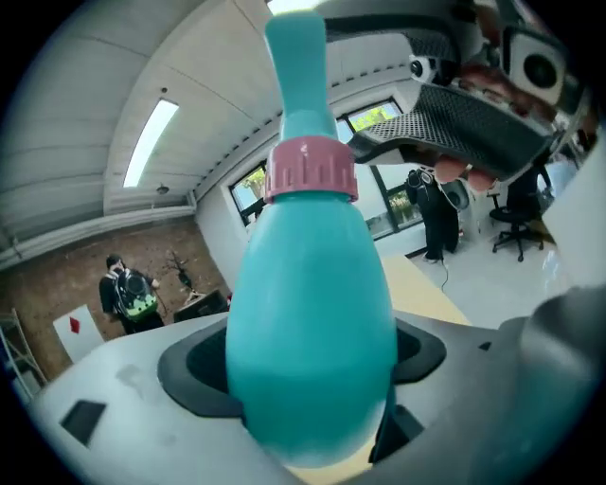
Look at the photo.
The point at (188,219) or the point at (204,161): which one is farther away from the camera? The point at (188,219).
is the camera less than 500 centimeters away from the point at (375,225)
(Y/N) Y.
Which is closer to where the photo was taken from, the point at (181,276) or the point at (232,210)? The point at (181,276).
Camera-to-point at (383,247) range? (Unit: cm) 227 centimeters.
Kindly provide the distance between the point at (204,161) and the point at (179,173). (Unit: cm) 49 centimeters.
